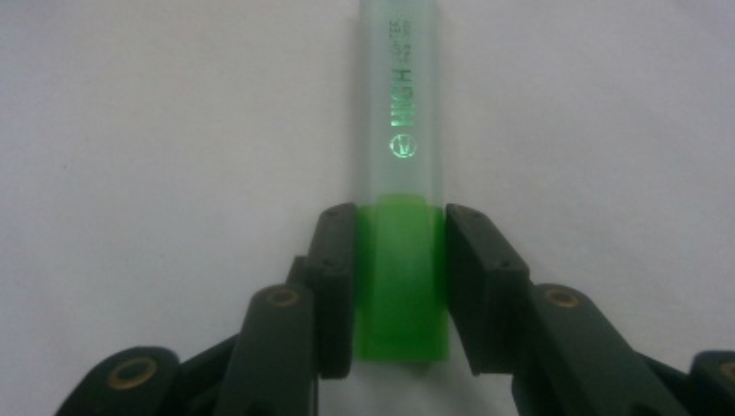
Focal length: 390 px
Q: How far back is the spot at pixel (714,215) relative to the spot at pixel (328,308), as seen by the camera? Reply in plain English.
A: Roughly 5.1 cm farther from the camera.
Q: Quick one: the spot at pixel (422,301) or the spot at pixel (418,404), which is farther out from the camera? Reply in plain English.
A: The spot at pixel (418,404) is deeper.
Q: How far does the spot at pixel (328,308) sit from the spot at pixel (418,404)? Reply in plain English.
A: Roughly 5.2 cm in a straight line.
